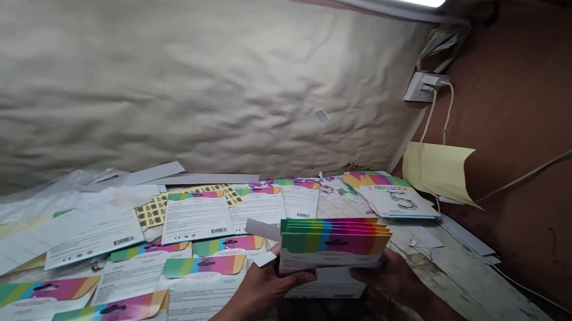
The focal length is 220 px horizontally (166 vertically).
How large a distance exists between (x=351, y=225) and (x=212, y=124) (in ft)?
1.421

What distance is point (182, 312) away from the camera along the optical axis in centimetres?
31.0

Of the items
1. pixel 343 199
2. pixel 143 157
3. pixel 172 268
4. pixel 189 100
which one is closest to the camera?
pixel 172 268

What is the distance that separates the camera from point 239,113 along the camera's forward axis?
0.543 metres

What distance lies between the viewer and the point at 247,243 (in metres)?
0.444

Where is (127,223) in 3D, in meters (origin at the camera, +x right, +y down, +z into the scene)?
(-0.334, 0.176, 0.476)

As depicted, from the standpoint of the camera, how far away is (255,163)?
2.133 feet

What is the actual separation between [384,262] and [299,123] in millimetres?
448

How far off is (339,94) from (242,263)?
1.744 ft

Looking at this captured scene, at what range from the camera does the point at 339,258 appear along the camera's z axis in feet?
0.941

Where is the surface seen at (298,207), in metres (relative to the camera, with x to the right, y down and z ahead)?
(0.032, 0.162, 0.572)

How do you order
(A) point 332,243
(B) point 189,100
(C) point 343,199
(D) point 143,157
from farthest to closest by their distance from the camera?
(C) point 343,199
(D) point 143,157
(B) point 189,100
(A) point 332,243

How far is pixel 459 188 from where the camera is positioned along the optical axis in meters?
0.444

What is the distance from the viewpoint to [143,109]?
50.0cm

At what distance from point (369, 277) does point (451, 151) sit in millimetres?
361

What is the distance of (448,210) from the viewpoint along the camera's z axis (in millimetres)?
590

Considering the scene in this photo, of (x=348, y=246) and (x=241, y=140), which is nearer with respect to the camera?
(x=348, y=246)

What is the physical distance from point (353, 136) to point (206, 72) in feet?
1.422

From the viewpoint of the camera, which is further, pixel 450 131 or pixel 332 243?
pixel 450 131

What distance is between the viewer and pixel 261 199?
0.589m

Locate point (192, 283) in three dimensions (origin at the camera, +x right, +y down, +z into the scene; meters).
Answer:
(-0.150, 0.262, 0.346)

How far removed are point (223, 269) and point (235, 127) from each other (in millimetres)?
403
